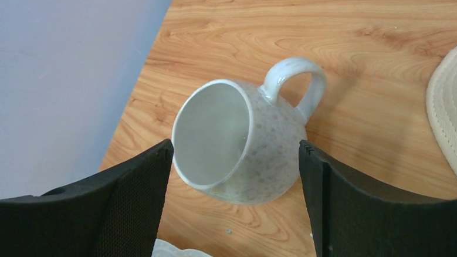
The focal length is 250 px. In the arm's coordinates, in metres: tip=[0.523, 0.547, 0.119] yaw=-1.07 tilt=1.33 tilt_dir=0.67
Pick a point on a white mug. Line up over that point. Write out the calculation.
White mug: at (239, 131)
Where the gripper would land: (242, 150)
Error right in the image ~ -0.034 m
Error up in the image ~ 0.032 m
Image right, in the arm's axes = (cos(yaw), sin(yaw)) = (cos(-1.07), sin(-1.07)) = (0.480, -0.877)
Image up, in the arm's axes = (-sin(yaw), cos(yaw)) = (0.877, 0.480)
Move = error right * image right + error up * image up = -0.034 * (0.480, -0.877) + 0.032 * (0.877, 0.480) = (0.012, 0.045) m
New position = tip + move = (0.523, 0.547) + (0.012, 0.045) = (0.535, 0.592) m
Length of the move = sqrt(0.012**2 + 0.045**2) = 0.047 m
Lined up before moving (within 0.02 m)? 0.047 >= 0.02, so no
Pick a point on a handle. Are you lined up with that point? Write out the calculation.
Handle: at (294, 66)
Where the gripper would land: (242, 150)
Error right in the image ~ 0.036 m
Error up in the image ~ 0.052 m
Image right, in the arm's axes = (cos(yaw), sin(yaw)) = (cos(-1.07), sin(-1.07)) = (0.480, -0.877)
Image up, in the arm's axes = (-sin(yaw), cos(yaw)) = (0.877, 0.480)
Move = error right * image right + error up * image up = 0.036 * (0.480, -0.877) + 0.052 * (0.877, 0.480) = (0.063, -0.007) m
New position = tip + move = (0.523, 0.547) + (0.063, -0.007) = (0.586, 0.540) m
Length of the move = sqrt(0.063**2 + (-0.007)**2) = 0.063 m
Lined up (within 0.02 m)? 0.063 >= 0.02, so no
